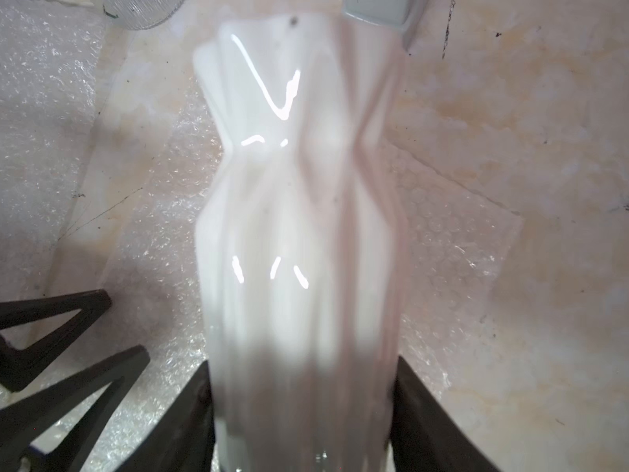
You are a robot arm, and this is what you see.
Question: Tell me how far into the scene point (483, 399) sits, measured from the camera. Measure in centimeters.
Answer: About 18 cm.

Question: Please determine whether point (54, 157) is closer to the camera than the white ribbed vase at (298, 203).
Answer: No.

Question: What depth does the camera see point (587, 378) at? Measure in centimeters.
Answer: About 18 cm.

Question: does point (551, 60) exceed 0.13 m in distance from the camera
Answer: Yes.

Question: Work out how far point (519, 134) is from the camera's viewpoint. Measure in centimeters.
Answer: About 20 cm.

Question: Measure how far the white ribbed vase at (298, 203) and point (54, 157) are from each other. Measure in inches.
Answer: About 11 in.

